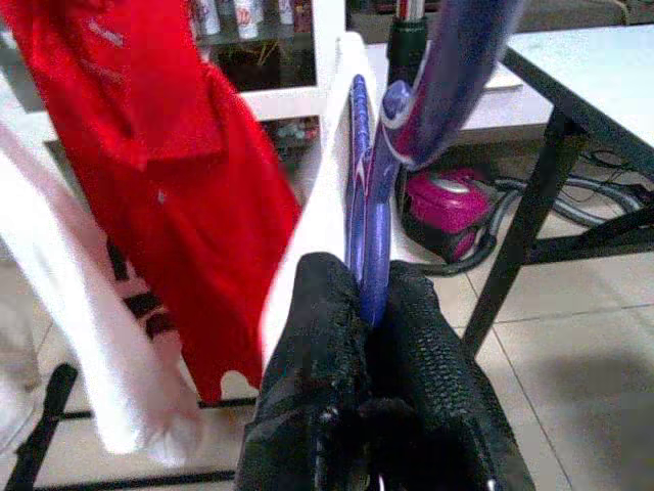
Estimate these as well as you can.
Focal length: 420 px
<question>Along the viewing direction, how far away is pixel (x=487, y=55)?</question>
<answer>It's 46 mm away.</answer>
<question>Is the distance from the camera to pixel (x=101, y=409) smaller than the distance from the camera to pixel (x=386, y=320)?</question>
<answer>no</answer>
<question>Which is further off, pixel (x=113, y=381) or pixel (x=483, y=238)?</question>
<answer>I think pixel (x=483, y=238).</answer>
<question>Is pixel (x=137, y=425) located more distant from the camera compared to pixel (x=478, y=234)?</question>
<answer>no</answer>
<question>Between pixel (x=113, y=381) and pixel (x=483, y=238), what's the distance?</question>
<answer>Looks like 1027 mm.</answer>
